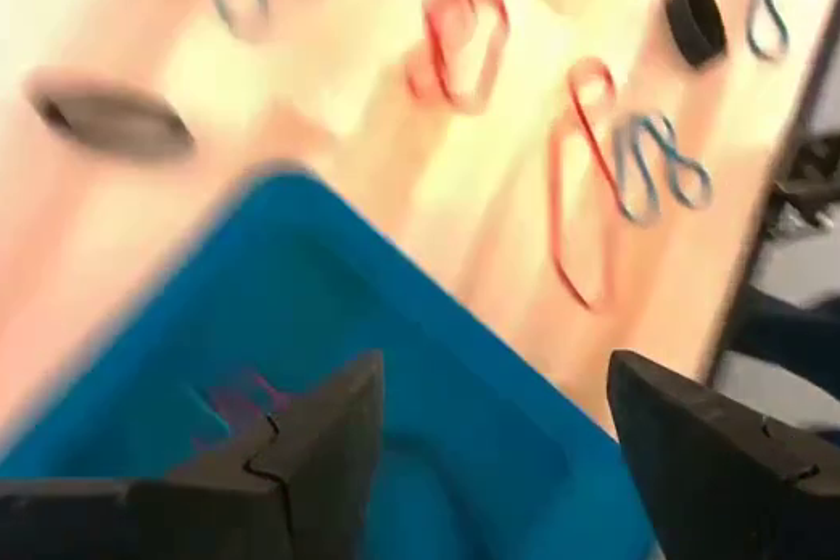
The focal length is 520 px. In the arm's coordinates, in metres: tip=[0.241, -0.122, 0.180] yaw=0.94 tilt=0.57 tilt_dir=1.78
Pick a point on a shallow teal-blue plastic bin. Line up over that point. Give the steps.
Shallow teal-blue plastic bin: at (502, 491)
Where the gripper would land: (339, 339)
Gap right in the picture: about 0.095 m
Gap up in the picture: about -0.090 m
Picture right, in the arm's axes = (cos(yaw), sin(yaw)) = (cos(0.94), sin(0.94)) = (0.590, 0.808)
Picture up, in the arm's axes = (-sin(yaw), cos(yaw)) = (-0.808, 0.590)
Move = gap right * picture right + gap up * picture up = 0.095 * (0.590, 0.808) + (-0.090) * (-0.808, 0.590) = (0.129, 0.024) m
Target = tip + move = (0.241, -0.122) + (0.129, 0.024) = (0.370, -0.098) m
Distance to move = sqrt(0.129^2 + 0.024^2) = 0.131 m
Lined up already (within 0.02 m)? 0.131 >= 0.02, so no
